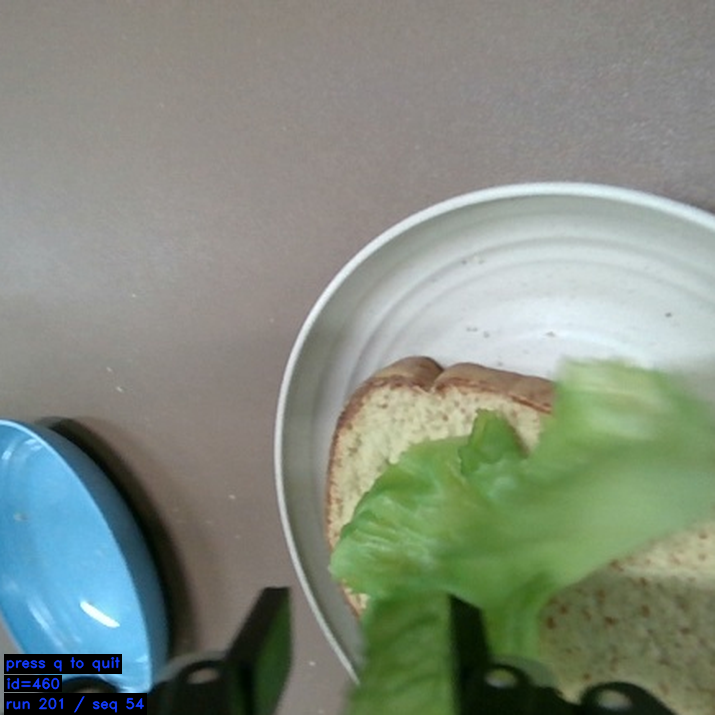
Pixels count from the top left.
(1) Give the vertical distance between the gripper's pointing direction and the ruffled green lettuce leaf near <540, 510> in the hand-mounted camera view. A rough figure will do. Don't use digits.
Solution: Up by three centimetres
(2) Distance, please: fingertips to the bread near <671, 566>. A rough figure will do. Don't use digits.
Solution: Eight centimetres
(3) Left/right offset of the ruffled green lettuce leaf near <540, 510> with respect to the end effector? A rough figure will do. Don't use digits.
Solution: Right by four centimetres
